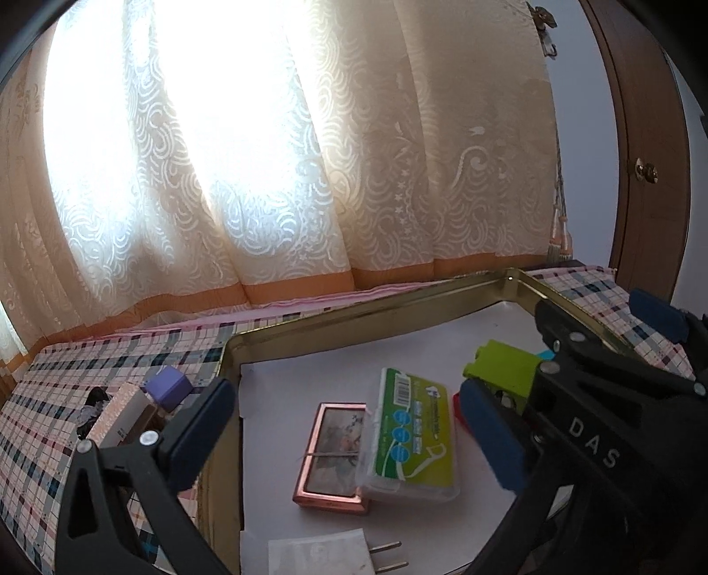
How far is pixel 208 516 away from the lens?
0.283ft

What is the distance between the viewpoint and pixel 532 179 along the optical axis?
0.27 meters

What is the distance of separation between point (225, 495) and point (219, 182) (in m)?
0.29

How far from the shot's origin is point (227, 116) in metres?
0.21

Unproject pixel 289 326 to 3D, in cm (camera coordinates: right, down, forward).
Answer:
(-4.7, 2.0, 21.8)

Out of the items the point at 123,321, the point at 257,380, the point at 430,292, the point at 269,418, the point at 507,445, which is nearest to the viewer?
the point at 507,445

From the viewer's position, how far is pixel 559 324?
9.5 cm

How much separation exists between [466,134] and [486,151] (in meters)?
0.03

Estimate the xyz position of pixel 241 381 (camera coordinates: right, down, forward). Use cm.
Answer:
(-9.0, 6.7, 21.4)

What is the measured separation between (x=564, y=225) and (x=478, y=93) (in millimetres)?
299

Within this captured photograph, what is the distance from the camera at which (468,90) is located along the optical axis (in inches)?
8.20

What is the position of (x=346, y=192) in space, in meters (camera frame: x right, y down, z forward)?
(0.001, -0.126, 0.290)

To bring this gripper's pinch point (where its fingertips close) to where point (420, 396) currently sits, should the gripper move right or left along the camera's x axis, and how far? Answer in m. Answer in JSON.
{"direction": "right", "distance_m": 0.044}

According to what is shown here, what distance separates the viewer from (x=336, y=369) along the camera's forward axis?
0.726 ft

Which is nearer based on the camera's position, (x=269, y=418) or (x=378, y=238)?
(x=269, y=418)

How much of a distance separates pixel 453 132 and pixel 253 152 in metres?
0.22

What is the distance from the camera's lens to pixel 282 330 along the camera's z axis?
0.712 feet

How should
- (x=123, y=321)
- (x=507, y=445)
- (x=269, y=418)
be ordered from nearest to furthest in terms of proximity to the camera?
(x=507, y=445) → (x=269, y=418) → (x=123, y=321)

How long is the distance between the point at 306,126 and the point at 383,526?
33.1 centimetres

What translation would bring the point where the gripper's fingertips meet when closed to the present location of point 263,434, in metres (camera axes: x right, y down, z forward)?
(-0.059, 0.060, 0.042)

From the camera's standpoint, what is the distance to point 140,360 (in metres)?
0.27

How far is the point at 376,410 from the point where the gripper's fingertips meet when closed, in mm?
28

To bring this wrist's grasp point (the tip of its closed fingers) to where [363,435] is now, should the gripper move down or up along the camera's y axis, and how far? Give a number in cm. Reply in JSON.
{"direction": "down", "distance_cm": 4.0}

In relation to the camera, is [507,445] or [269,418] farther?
[269,418]

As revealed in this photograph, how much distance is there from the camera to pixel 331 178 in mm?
283

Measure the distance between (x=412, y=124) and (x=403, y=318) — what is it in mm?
206
